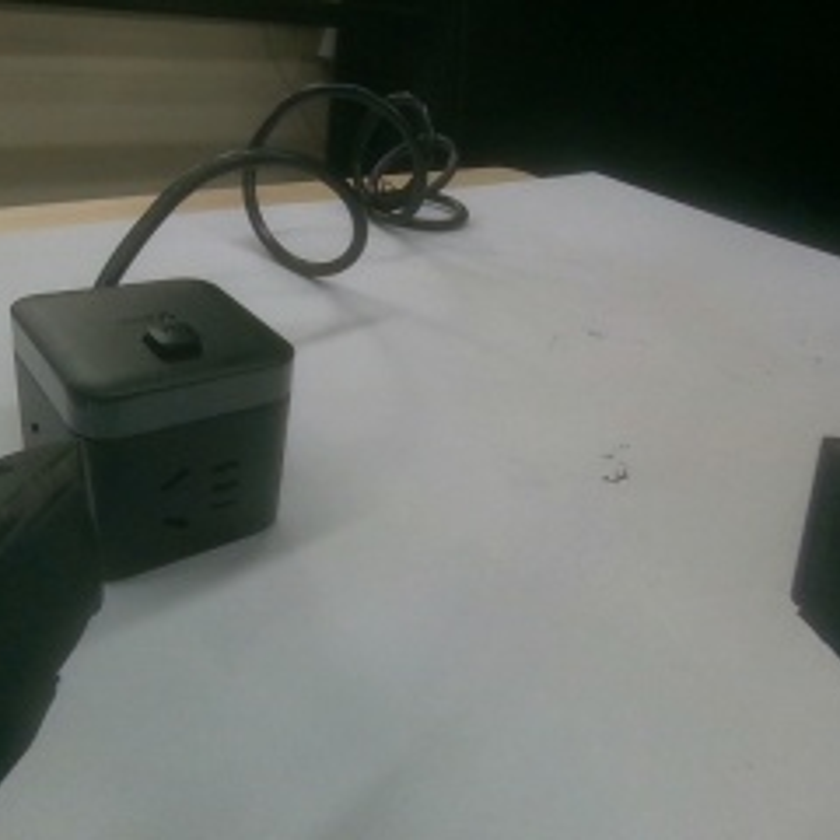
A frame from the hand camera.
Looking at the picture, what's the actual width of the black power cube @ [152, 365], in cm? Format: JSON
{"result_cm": 6.7}

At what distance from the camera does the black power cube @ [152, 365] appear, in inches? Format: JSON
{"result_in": 7.1}

